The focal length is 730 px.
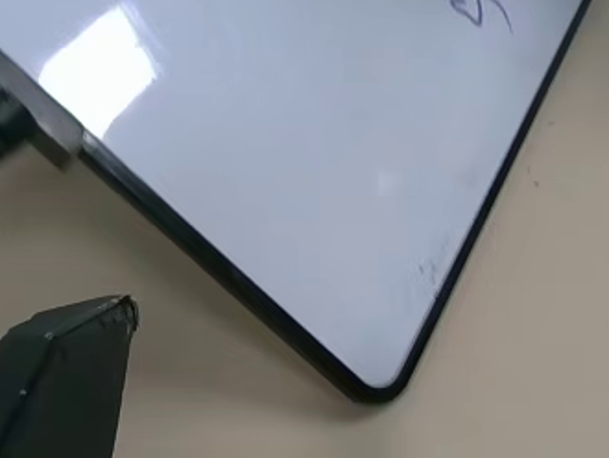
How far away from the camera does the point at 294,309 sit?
0.544 ft

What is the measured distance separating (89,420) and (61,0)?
11.1 cm

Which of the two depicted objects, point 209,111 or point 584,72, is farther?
point 584,72

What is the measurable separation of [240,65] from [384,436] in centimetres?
9.8

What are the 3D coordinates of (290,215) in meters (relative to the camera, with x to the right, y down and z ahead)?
(-0.003, -0.003, 0.174)

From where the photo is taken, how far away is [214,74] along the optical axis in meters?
0.18

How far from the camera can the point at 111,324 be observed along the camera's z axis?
9.6cm

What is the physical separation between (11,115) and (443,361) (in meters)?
0.12

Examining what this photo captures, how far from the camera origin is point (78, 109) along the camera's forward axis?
15.5 cm

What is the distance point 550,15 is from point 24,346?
228 mm

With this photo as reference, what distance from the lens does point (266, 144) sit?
0.580 feet

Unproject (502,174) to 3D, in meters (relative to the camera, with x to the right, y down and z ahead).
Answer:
(0.059, -0.016, 0.215)

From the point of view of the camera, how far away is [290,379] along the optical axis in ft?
0.61

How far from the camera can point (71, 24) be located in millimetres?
161

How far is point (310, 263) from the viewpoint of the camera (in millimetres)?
172

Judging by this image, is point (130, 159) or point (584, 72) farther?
point (584, 72)

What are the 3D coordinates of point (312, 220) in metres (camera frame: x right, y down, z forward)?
(0.002, -0.002, 0.177)

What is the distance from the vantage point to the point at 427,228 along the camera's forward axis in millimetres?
194

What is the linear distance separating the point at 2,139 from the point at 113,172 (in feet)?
0.08

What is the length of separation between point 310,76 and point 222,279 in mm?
62

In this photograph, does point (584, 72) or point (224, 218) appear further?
point (584, 72)
